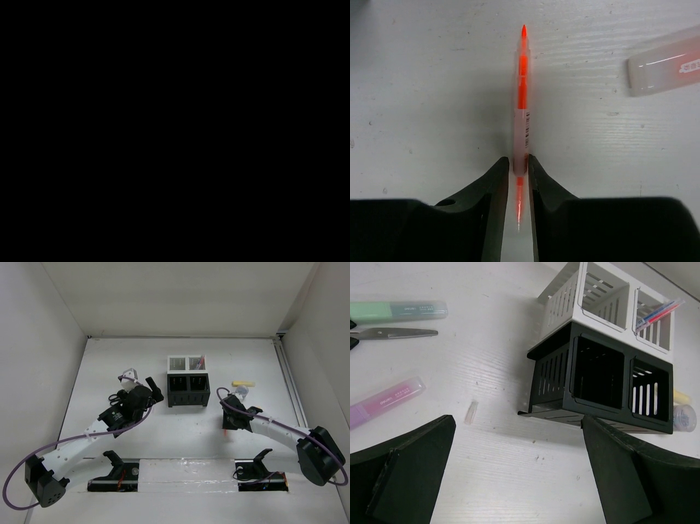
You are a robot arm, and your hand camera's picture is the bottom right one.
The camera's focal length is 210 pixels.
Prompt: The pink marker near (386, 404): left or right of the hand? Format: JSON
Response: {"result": "left"}

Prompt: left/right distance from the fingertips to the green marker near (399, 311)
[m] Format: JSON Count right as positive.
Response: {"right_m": -0.162}

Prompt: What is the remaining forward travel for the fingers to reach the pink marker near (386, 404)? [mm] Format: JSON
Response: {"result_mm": 76}

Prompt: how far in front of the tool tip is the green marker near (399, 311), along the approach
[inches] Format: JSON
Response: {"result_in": 7.2}

